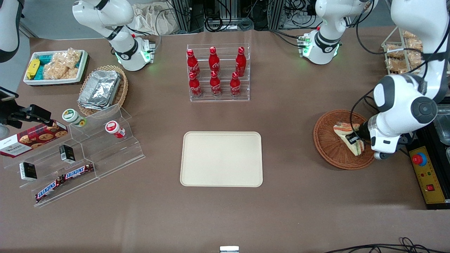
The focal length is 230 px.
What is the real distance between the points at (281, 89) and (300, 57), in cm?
23.9
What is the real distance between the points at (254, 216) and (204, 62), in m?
0.827
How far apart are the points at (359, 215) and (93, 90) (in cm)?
137.0
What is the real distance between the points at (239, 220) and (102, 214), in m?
0.591
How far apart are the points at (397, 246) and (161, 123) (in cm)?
114.3
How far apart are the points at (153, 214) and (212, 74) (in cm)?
66.5
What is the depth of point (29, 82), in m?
1.254
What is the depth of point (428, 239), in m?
0.922
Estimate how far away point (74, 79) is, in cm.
125.7
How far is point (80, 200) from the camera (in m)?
1.035
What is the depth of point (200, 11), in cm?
246.1
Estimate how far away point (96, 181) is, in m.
1.067
